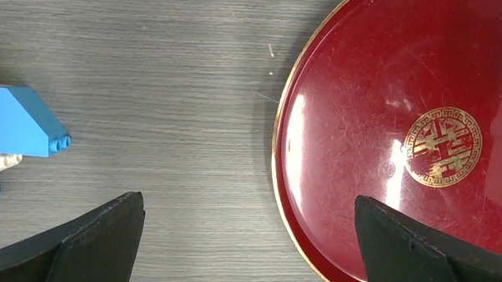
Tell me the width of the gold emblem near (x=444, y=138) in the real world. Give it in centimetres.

6.9 centimetres

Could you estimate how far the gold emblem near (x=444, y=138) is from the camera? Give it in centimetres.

30.9 centimetres

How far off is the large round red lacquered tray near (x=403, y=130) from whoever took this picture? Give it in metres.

0.305 metres

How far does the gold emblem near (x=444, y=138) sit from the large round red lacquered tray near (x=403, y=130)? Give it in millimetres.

38 millimetres

